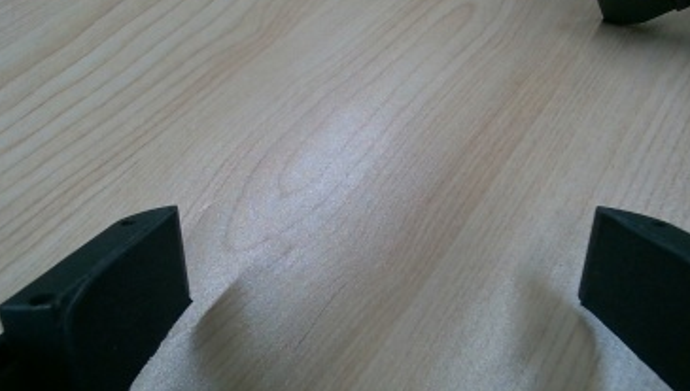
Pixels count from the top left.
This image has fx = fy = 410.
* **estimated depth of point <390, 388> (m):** 0.091
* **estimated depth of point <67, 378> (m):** 0.056
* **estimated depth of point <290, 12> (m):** 0.157
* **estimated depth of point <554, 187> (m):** 0.114
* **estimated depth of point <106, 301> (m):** 0.063
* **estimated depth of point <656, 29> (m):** 0.144
